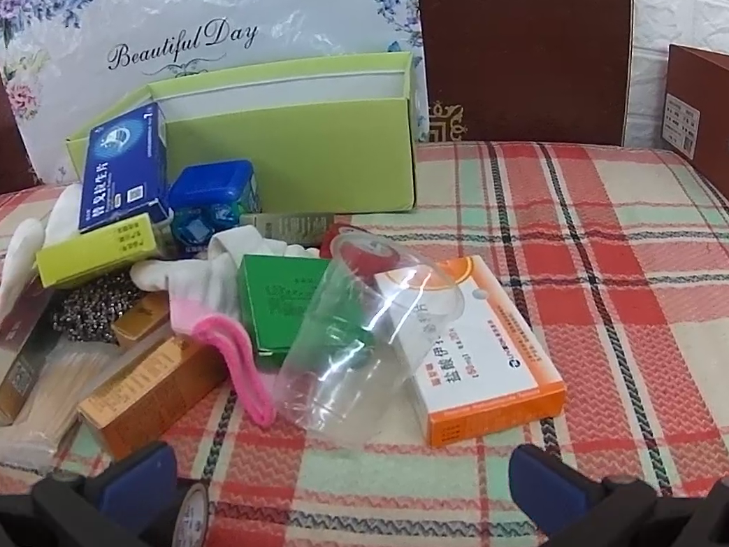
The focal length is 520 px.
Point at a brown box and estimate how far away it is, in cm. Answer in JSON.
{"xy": [138, 402], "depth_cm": 22.6}
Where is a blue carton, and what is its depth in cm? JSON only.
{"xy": [127, 156], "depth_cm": 31.0}
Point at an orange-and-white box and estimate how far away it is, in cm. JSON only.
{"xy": [488, 376], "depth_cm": 22.8}
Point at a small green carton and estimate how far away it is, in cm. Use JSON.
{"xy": [275, 285], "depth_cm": 26.3}
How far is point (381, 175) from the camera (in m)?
0.36
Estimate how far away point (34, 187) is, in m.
0.57
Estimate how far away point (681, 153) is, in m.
0.41
